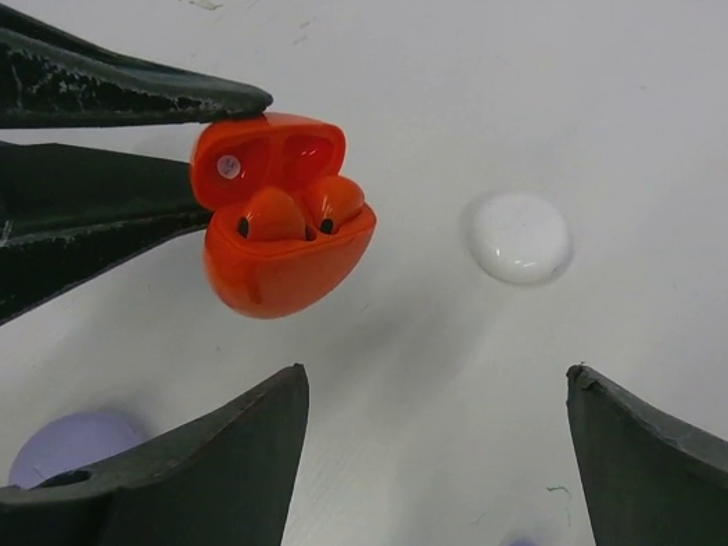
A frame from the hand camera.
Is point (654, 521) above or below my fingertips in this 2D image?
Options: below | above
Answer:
below
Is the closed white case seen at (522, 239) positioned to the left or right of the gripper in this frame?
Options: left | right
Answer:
right
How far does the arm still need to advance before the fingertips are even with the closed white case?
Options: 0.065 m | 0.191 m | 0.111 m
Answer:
0.111 m
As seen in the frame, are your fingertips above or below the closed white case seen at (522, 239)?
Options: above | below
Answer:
below
